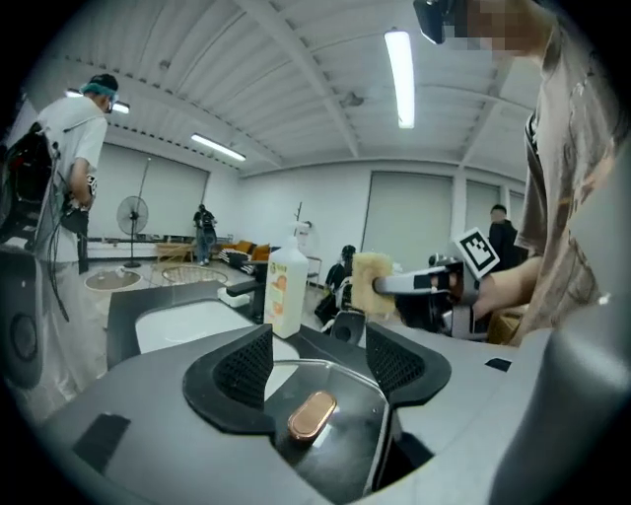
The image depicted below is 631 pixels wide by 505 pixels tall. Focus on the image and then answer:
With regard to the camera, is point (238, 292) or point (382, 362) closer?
point (382, 362)

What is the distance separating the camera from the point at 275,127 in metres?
2.27

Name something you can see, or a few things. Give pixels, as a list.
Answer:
- knob (311, 414)

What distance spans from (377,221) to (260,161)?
346.9 cm

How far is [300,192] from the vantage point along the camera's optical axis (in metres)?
3.45

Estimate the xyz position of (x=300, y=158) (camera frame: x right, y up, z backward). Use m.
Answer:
(-0.518, 2.243, -3.302)

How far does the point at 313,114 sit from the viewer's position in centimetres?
191.0

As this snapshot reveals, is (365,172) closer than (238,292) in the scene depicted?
No

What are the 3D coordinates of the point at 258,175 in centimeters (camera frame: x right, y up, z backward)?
(-189.3, 226.9, -405.4)

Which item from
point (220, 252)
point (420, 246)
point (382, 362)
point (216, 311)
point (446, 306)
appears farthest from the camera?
point (220, 252)

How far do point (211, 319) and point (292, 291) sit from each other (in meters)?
0.30

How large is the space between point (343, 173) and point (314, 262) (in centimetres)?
205.4

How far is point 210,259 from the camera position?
3586mm

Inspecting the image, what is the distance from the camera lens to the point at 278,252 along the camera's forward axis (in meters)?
0.38

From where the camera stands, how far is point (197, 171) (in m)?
3.23

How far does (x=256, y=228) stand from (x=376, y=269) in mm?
4219

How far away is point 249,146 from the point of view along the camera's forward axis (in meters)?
2.64

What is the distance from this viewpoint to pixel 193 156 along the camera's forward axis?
2942 millimetres
